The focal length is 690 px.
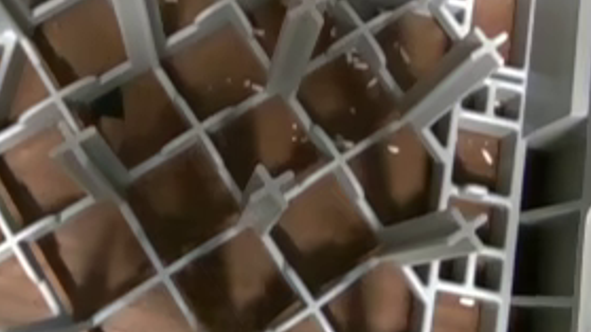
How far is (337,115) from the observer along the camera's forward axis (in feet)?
0.92

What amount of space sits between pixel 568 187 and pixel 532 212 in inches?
0.64

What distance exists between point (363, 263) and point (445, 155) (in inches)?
2.07

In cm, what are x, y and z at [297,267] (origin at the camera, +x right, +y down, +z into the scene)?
(0.1, 3.8, 26.8)

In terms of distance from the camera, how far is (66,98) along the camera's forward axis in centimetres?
25.6

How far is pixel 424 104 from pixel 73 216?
0.447ft

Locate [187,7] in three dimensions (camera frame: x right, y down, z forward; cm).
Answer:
(-4.5, -6.6, 27.9)

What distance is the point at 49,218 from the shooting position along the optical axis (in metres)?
0.25

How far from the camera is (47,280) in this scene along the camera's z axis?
0.824ft

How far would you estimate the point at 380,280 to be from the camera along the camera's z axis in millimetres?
271

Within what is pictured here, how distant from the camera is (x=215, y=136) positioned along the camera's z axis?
0.885ft

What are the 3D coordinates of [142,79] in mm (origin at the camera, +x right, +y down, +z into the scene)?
(-61, -35, 271)

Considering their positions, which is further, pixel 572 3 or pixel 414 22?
pixel 414 22

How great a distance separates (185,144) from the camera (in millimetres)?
262

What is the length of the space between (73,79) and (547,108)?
18.3 cm

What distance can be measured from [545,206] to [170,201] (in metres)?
0.14

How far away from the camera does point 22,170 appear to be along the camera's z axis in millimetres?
260

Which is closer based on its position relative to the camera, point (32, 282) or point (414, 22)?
point (32, 282)

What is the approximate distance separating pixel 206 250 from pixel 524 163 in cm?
12.7

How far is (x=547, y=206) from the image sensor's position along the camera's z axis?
0.25 m

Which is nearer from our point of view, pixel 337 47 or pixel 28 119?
pixel 28 119
